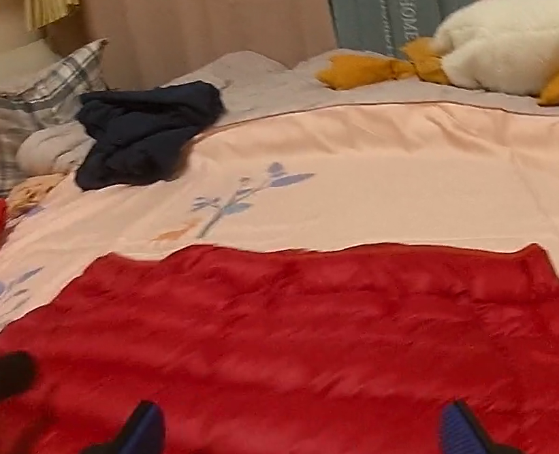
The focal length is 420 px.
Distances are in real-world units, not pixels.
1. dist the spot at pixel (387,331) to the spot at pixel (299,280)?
about 0.075 meters
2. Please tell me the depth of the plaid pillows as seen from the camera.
about 1.056 meters
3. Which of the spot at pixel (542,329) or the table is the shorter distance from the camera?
I don't see any table in this image.
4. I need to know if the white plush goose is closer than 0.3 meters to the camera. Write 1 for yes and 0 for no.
0
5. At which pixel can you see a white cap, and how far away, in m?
The camera can't see the white cap from here.
